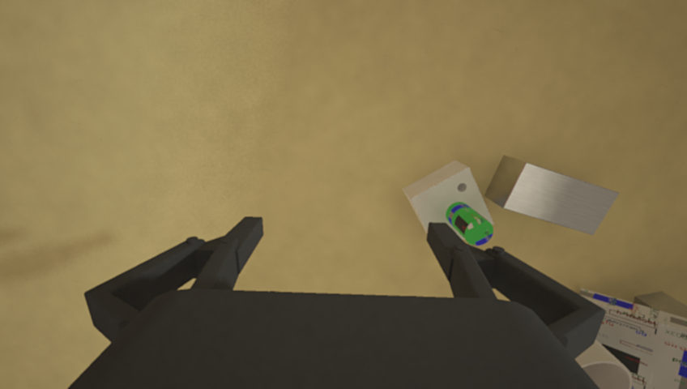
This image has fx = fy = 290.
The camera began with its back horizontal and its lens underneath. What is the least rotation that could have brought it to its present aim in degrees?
Roughly 19°.
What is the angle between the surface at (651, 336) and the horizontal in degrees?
Roughly 51°.
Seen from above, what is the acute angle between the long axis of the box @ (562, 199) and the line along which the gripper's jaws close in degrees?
Roughly 16°.
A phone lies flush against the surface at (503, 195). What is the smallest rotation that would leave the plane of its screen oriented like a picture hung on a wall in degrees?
Roughly 1°.
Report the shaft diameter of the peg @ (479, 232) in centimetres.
Roughly 2.8cm.
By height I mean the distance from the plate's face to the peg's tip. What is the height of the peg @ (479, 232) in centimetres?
Roughly 4.9cm.
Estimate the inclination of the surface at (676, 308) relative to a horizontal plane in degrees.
Roughly 90°.
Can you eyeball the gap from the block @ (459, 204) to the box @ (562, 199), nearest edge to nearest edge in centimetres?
Roughly 1.3cm.
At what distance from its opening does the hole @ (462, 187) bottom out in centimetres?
Roughly 0.8cm.
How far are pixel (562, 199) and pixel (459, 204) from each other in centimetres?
Roughly 11.4cm.
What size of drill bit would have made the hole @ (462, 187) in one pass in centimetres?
Roughly 1.0cm.
